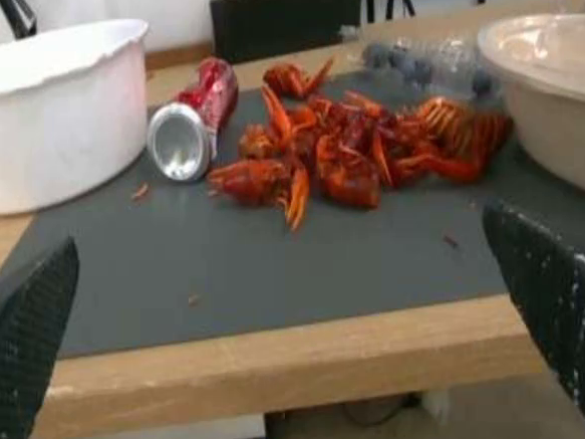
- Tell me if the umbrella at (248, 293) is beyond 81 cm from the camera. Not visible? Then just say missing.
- missing
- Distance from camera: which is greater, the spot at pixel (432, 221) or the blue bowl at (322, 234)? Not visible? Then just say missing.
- missing
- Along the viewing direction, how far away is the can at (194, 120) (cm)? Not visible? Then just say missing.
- ~40.1 cm
